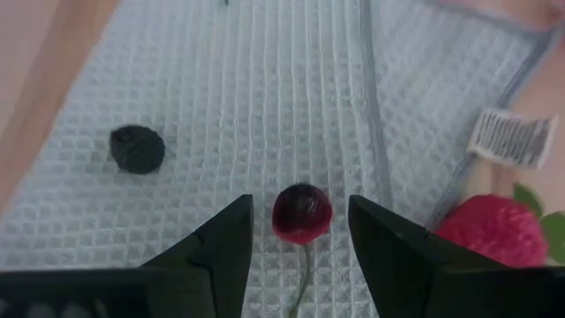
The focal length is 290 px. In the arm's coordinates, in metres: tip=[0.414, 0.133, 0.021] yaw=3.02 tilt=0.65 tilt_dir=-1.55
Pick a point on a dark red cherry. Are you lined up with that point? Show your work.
Dark red cherry: pixel (302, 212)
Where the gripper would land if lowered vertically: (309, 207)
Gap right in the image ≈ -0.003 m
Gap up in the image ≈ -0.001 m
Image right, in the arm's axes = (cos(yaw), sin(yaw)) = (cos(3.02), sin(3.02)) = (-0.993, 0.121)
Image up, in the arm's axes = (-sin(yaw), cos(yaw)) = (-0.121, -0.993)
Move = gap right × image right + gap up × image up = -0.003 × (-0.993, 0.121) + (-0.001) × (-0.121, -0.993) = (0.003, 0.001) m
New position = tip + move = (0.414, 0.133) + (0.003, 0.001) = (0.417, 0.134) m
Distance to move = √(0.003² + 0.001²) = 0.003 m
Lined up (within 0.02 m)? 0.003 < 0.02, so yes
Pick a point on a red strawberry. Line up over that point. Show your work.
Red strawberry: pixel (494, 231)
Where the gripper would land if lowered vertically: (309, 207)
Gap right in the image ≈ 0.066 m
Gap up in the image ≈ -0.009 m
Image right, in the arm's axes = (cos(yaw), sin(yaw)) = (cos(3.02), sin(3.02)) = (-0.993, 0.121)
Image up, in the arm's axes = (-sin(yaw), cos(yaw)) = (-0.121, -0.993)
Move = gap right × image right + gap up × image up = 0.066 × (-0.993, 0.121) + (-0.009) × (-0.121, -0.993) = (-0.064, 0.017) m
New position = tip + move = (0.414, 0.133) + (-0.064, 0.017) = (0.350, 0.150) m
Distance to move = √((-0.064)² + 0.017²) = 0.066 m
Lined up already (within 0.02 m)? 0.066 ≥ 0.02, so no
